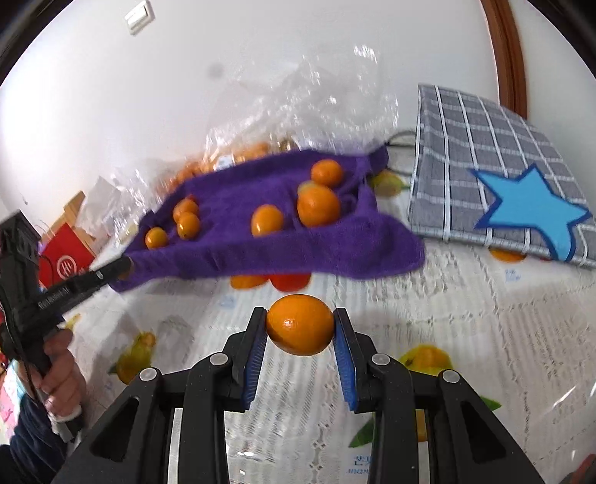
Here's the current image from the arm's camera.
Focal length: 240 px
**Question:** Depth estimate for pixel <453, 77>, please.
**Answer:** Its depth is about 336 millimetres.

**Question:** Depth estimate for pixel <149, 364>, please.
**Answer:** Its depth is about 167 millimetres.

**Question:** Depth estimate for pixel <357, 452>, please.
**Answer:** Its depth is about 86 millimetres.

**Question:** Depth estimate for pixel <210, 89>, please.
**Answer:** Its depth is about 452 millimetres.

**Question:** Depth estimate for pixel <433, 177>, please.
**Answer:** Its depth is about 227 millimetres.

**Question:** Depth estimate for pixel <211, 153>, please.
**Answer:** Its depth is about 482 millimetres.

